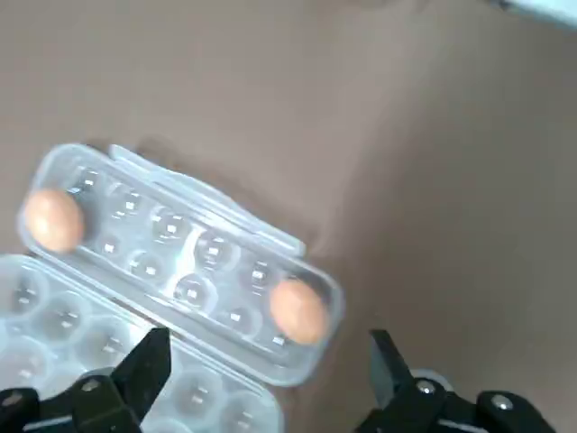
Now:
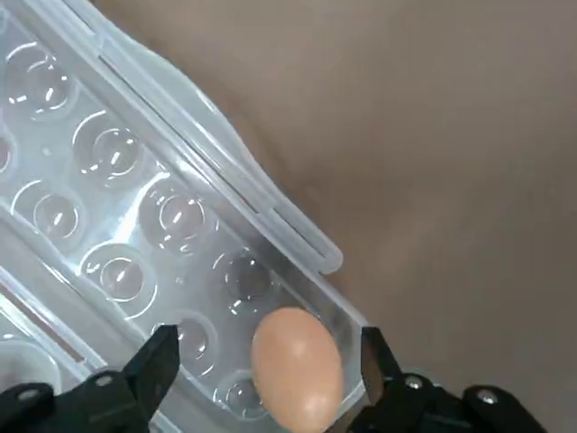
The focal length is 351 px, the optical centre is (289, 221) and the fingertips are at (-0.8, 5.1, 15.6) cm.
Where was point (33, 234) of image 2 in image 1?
[140, 281]
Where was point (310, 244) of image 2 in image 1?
[285, 242]
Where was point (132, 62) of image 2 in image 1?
[172, 180]
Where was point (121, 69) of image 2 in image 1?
[166, 184]
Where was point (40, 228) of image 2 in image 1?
[142, 277]
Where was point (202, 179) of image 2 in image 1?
[222, 227]
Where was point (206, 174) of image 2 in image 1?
[223, 224]
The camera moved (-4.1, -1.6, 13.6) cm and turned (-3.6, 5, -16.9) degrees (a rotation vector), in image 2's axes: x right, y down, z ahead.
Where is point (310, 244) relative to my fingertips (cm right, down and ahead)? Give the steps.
Match in image 1: (285, 242)
Lens distortion: small
With the camera's turn undone = (285, 242) rotated by (3.6, -5, 16.9) degrees = (252, 214)
Shift in x = 252 − 310 = -58 px
Pixels from centre = 252 − 289 = -37 px
Depth = (focal length × move right − pixels from centre × move ahead) ÷ shift = (351 × (-4.1) − (-37) × 13.6) ÷ (-58) = (-1439.1 − (-503.2)) ÷ (-58) = -935.9 ÷ (-58) = 16.1 cm
Right of the camera = (x − centre x) × depth ÷ focal length = (310 − 289) × 16.1 ÷ 351 = 1.0 cm
Down from the camera = (y − centre y) × depth ÷ focal length = (244 − 221) × 16.1 ÷ 351 = 1.1 cm
From the fingertips = (right, down, depth) − fingertips = (1.0, 1.1, 16.1) − (-0.8, 5.1, 15.6) = (1.8, -4.0, 0.5) cm
Between the fingers? no
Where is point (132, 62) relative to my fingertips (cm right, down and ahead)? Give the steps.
Match in image 1: (172, 180)
Lens distortion: small
With the camera's turn undone = (172, 180) rotated by (3.6, -5, 16.9) degrees = (157, 118)
Shift in y = 118 − 62 = 56 px
Pixels from centre = 118 − 221 = -103 px
Depth = (focal length × move down − pixels from centre × move ahead) ÷ shift = (351 × (-1.6) − (-103) × 13.6) ÷ 56 = (-561.6 − (-1400.8)) ÷ 56 = 839.2 ÷ 56 = 15.0 cm
Right of the camera = (x − centre x) × depth ÷ focal length = (132 − 289) × 15.0 ÷ 351 = -6.7 cm
Down from the camera = (y − centre y) × depth ÷ focal length = (62 − 221) × 15.0 ÷ 351 = -6.8 cm
From the fingertips = (right, down, depth) − fingertips = (-6.7, -6.8, 15.0) − (-0.8, 5.1, 15.6) = (-5.9, -11.9, -0.6) cm
Between the fingers? no
